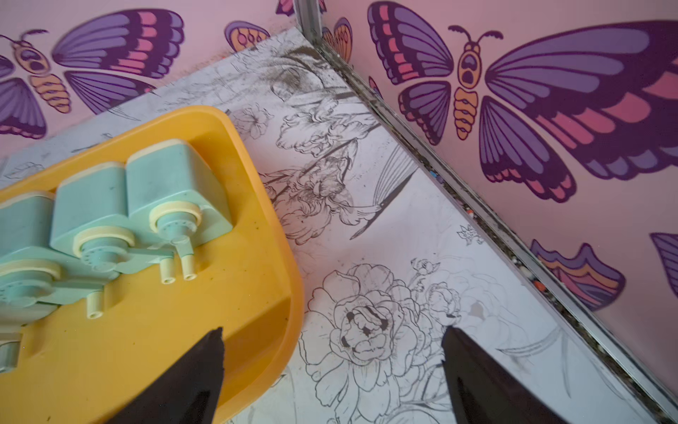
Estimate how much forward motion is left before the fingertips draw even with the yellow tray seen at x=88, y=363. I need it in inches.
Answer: 2.7
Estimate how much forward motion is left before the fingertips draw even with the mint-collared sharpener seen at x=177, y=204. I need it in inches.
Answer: 4.1
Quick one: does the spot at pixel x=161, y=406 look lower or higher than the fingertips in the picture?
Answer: Lower.
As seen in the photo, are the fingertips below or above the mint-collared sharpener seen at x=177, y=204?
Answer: Below.
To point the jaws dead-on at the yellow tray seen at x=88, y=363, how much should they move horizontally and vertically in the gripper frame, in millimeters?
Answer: left 220, down 123
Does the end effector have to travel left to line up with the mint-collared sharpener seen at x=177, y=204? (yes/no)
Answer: Yes.
